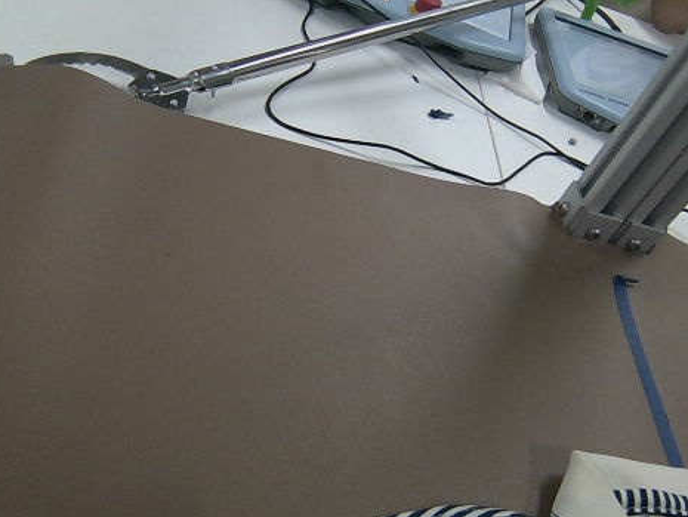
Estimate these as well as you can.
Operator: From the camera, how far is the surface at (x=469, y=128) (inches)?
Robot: 28.5 inches
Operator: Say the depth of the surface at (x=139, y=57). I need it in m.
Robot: 0.634 meters
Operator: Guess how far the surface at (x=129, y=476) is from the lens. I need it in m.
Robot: 0.265 meters
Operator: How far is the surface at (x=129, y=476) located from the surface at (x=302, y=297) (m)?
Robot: 0.126 meters
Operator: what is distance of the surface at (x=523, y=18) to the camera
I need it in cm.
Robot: 87.3 centimeters
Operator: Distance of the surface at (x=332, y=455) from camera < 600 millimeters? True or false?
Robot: True
